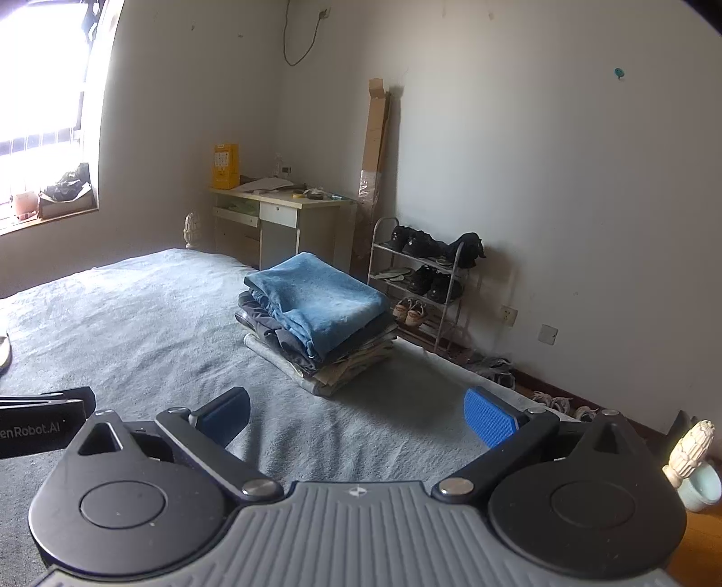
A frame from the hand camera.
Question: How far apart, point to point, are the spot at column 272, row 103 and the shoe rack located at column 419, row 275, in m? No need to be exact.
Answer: ~1.5 metres

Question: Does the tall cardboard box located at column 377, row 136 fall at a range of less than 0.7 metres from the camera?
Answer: No.

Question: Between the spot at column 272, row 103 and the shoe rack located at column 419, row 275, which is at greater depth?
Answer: The spot at column 272, row 103 sits farther back.

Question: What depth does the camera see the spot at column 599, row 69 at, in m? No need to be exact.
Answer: I'd say 0.9 metres.

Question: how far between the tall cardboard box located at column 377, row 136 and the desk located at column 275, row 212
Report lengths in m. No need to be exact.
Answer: I get 0.6 metres.

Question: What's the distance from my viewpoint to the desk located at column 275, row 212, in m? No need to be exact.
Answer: About 1.6 metres from the camera.

